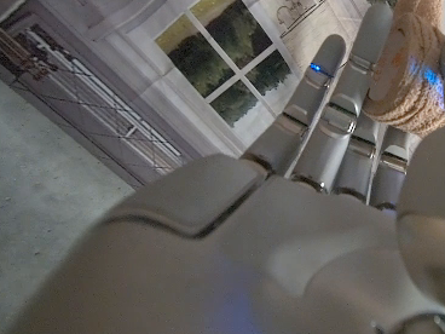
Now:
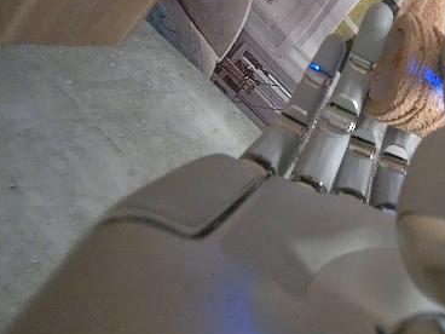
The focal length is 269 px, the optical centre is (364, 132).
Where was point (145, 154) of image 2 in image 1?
out of view
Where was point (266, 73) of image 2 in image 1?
[70, 57]
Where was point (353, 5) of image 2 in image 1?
[197, 0]
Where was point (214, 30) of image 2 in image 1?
out of view
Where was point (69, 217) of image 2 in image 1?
out of view
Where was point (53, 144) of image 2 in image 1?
out of view
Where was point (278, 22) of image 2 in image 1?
out of view
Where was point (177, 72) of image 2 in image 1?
out of view
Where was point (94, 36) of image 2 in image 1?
out of view
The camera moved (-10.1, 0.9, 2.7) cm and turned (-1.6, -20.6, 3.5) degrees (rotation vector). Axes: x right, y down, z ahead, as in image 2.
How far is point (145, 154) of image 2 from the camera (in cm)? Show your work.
Same point in image 1: out of view, so can't triangulate
Depth: about 44.1 cm
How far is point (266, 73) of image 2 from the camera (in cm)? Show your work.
Same point in image 1: (70, 57)
Lens distortion: small, but non-square pixels can throw off triangulation
Depth: about 54.3 cm
